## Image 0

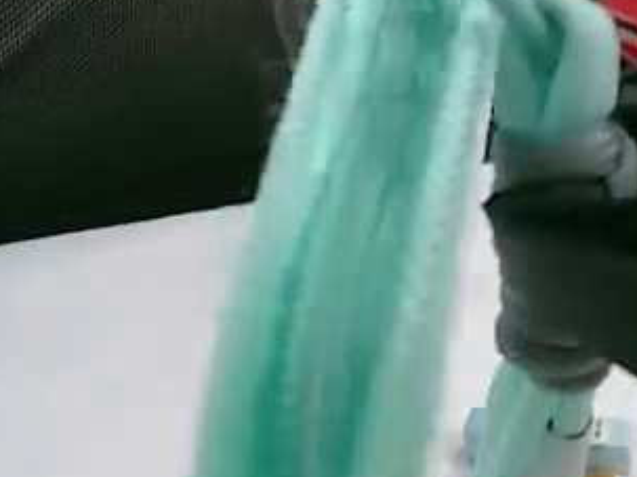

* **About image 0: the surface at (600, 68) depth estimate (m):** 0.11
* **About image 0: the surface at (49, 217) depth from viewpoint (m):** 0.70
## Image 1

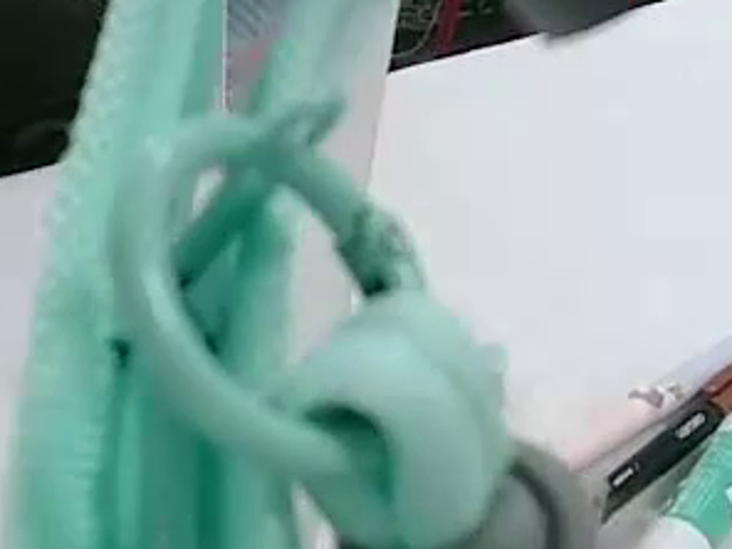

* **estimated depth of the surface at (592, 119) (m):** 0.57
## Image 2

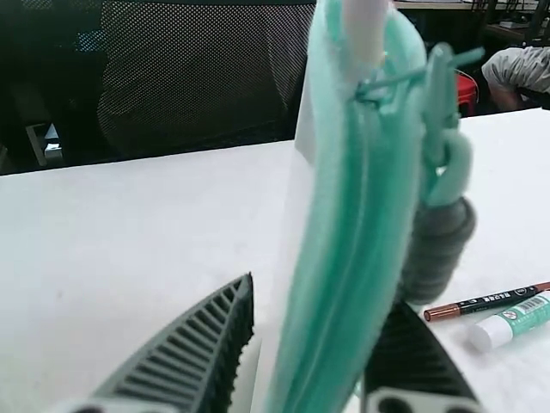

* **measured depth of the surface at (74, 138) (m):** 0.66
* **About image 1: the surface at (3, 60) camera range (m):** 0.69
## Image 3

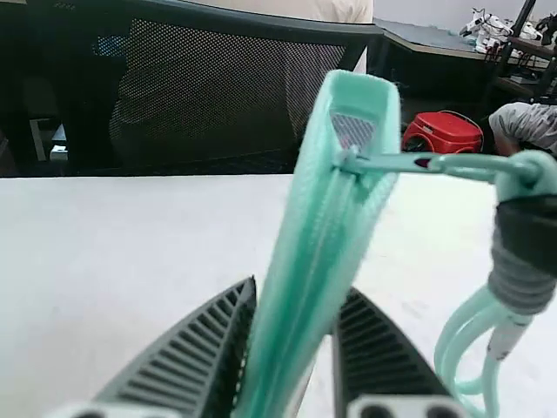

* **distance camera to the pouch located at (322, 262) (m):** 0.11
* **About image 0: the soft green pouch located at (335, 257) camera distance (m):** 0.11
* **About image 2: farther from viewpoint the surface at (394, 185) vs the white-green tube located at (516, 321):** white-green tube located at (516, 321)
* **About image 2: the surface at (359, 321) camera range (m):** 0.09
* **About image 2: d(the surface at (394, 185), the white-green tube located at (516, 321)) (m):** 0.26
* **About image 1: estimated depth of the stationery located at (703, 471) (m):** 0.34
